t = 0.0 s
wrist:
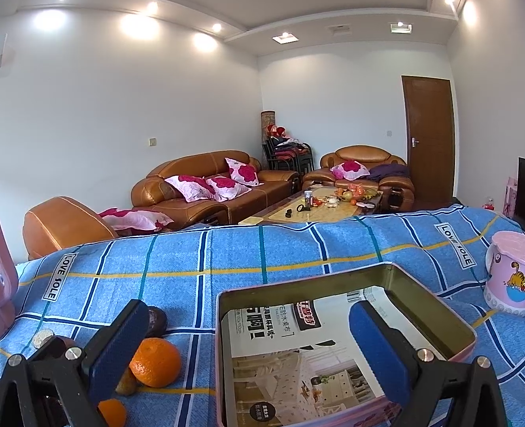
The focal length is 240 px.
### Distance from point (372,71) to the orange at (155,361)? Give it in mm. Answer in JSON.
{"value_mm": 4511}

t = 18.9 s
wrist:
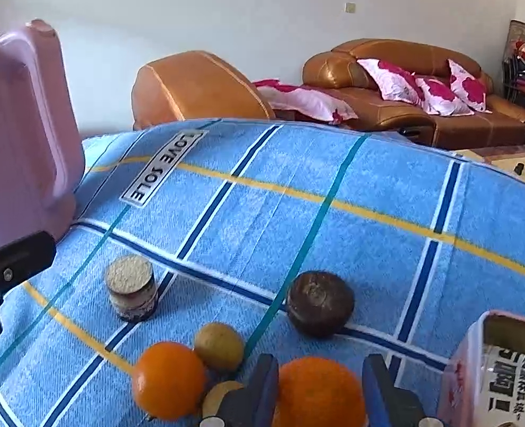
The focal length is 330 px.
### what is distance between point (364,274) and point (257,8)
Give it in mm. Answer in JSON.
{"value_mm": 2272}

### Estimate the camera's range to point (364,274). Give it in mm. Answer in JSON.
{"value_mm": 190}

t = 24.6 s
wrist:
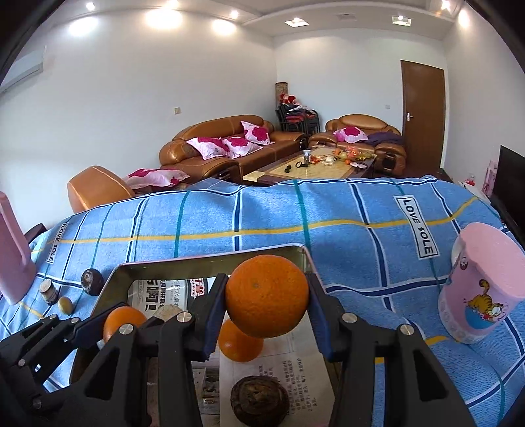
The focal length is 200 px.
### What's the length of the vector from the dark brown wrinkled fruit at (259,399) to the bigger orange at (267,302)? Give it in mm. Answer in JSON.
{"value_mm": 66}

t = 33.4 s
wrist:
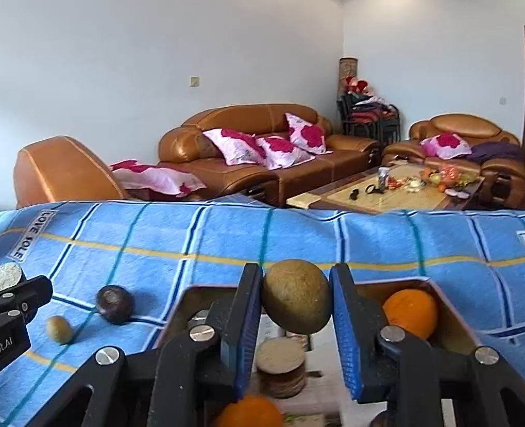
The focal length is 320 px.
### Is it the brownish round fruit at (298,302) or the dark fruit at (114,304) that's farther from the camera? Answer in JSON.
{"value": "dark fruit"}

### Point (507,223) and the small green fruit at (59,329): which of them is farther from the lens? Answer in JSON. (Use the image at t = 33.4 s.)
{"value": "point (507,223)"}

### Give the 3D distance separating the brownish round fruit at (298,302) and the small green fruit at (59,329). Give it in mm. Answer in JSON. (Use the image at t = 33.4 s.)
{"value_mm": 231}

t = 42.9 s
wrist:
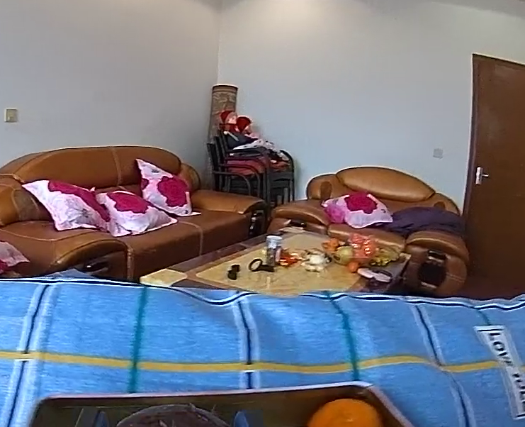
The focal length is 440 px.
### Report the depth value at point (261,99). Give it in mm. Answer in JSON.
{"value_mm": 4413}

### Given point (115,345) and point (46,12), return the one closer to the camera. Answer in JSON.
{"value": "point (115,345)"}

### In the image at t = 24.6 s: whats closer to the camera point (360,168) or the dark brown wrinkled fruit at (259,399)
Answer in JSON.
{"value": "dark brown wrinkled fruit at (259,399)"}

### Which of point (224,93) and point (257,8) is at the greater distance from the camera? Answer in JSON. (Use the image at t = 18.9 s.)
{"value": "point (257,8)"}

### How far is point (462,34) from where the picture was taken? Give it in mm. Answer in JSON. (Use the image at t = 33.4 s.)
{"value_mm": 2915}

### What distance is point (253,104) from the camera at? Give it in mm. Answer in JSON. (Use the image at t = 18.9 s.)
{"value_mm": 963}

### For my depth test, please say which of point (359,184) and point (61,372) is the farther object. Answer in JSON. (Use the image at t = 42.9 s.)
{"value": "point (359,184)"}

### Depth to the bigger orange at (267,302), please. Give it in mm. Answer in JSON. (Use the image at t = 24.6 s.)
{"value_mm": 90}

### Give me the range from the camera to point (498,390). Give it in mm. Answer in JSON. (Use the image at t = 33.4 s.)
{"value_mm": 51}

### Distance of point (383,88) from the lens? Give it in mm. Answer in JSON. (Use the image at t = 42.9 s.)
{"value_mm": 4007}

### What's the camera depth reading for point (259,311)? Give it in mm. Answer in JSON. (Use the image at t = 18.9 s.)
{"value_mm": 186}

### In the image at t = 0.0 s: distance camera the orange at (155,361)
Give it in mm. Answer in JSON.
{"value_mm": 154}

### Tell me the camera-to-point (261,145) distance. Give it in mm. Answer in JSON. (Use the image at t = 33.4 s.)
{"value_mm": 2464}

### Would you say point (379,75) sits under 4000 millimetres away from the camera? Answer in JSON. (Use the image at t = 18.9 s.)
{"value": true}

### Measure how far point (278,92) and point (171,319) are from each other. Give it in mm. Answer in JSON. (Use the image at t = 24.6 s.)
{"value_mm": 4517}

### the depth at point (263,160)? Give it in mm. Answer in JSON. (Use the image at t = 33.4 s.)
{"value_mm": 2330}

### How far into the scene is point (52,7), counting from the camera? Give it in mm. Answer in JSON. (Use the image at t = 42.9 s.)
{"value_mm": 2522}

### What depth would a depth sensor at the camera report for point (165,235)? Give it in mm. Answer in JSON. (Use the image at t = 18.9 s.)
{"value_mm": 238}

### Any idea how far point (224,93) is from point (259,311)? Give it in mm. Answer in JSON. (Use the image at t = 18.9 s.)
{"value_mm": 910}

